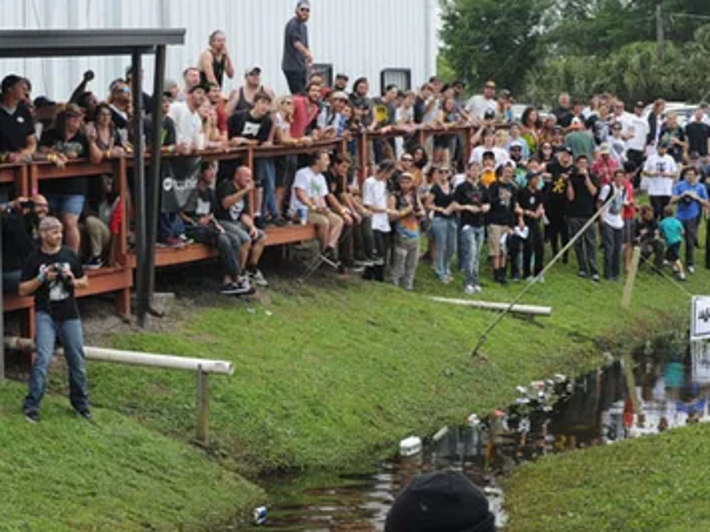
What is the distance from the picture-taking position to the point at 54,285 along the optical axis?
16.8 m

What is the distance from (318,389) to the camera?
20.7 metres

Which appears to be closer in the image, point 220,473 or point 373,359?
point 220,473

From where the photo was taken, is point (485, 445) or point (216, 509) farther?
point (485, 445)

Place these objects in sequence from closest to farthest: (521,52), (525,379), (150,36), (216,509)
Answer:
(216,509)
(150,36)
(525,379)
(521,52)

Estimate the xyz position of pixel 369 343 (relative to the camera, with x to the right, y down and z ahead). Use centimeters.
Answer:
(19, 102, 2324)

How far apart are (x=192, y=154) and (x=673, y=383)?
25.2 feet

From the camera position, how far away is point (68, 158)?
64.4 ft

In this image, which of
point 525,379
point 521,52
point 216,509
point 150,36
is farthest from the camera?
point 521,52

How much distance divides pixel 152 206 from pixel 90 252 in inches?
35.4

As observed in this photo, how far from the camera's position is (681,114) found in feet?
149

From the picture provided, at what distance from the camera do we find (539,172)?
30.1 m

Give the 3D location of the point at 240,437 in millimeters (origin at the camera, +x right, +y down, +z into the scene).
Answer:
(-1221, 1826, 18710)

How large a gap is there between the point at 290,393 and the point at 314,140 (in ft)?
20.0

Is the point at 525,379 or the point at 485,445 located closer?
the point at 485,445

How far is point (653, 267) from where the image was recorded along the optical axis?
3354 cm

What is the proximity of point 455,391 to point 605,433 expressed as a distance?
7.52 feet

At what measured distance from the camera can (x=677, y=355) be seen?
2768 cm

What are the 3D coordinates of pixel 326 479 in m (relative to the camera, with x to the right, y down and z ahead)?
(-0.30, 2.22, 18.37)

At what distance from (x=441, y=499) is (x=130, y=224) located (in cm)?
1668

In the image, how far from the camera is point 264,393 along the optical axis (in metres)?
20.0

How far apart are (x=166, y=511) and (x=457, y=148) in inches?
613

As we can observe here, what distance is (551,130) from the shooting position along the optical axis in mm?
32281
